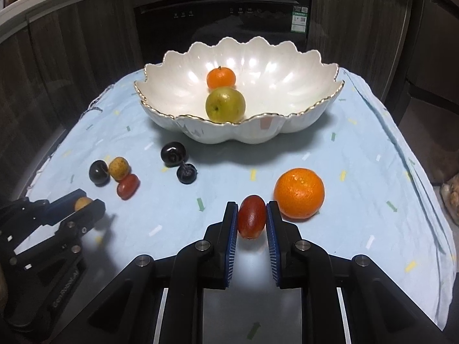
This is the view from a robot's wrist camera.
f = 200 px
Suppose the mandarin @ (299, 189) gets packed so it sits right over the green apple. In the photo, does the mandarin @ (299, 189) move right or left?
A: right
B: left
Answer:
B
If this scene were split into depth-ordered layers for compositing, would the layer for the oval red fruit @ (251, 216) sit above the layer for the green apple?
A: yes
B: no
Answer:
A
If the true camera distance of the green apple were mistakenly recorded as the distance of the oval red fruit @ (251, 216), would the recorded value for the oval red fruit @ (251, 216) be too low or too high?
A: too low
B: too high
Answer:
B
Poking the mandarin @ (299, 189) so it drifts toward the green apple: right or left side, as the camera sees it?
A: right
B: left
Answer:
A
